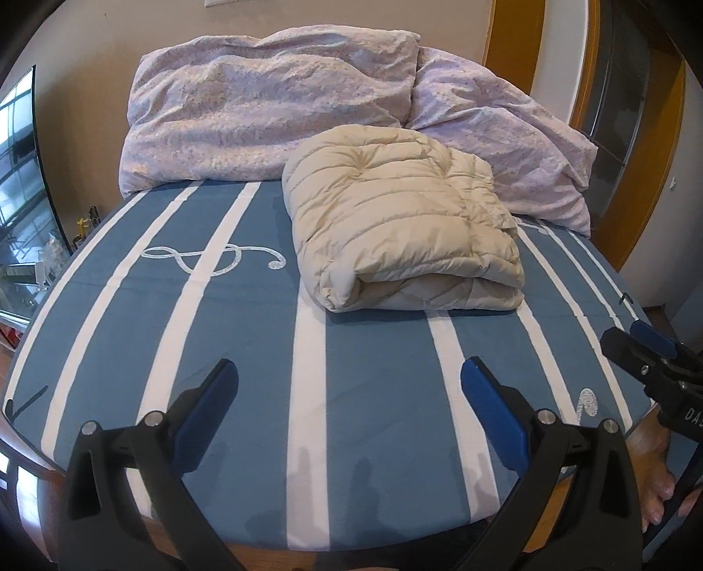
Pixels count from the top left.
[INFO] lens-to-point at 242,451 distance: 0.159 m.
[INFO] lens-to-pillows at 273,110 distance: 0.417 m.
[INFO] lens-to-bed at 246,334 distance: 0.235 m.
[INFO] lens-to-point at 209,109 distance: 0.397 m.
